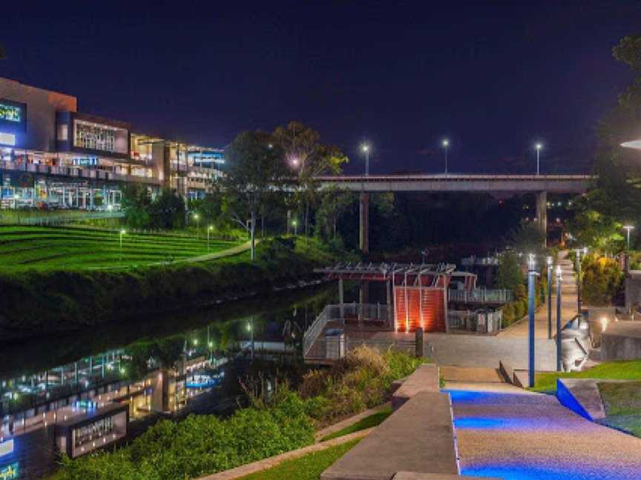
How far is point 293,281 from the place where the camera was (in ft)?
251

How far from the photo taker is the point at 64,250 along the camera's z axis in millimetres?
63094

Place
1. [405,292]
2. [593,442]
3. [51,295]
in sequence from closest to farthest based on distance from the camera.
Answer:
[593,442], [405,292], [51,295]

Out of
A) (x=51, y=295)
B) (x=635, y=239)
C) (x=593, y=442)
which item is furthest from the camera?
(x=635, y=239)

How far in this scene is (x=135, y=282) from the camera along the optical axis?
53.5 meters

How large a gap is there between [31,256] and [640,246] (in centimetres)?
4480

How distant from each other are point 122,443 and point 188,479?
921 cm

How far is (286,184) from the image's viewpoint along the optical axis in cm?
7662

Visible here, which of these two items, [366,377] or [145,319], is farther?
[145,319]

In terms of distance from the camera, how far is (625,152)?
3547 cm

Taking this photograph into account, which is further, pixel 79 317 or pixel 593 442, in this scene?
pixel 79 317

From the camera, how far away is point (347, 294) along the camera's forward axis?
70812mm

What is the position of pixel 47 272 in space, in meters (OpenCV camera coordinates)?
(-16.94, 2.05, 47.97)

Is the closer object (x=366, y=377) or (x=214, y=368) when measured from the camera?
(x=366, y=377)

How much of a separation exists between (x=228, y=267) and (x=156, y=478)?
5524 centimetres

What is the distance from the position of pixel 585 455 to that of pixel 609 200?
1315 inches

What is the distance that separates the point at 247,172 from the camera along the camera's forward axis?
235 ft

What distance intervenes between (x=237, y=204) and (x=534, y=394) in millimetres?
60137

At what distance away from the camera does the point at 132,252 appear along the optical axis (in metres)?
69.6

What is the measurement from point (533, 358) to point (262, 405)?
6678 millimetres

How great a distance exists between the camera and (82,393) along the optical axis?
91.6ft

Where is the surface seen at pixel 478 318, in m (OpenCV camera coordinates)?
(7.38, 3.67, 36.16)

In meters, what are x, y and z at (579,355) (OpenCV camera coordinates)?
(9.09, 4.08, 27.14)
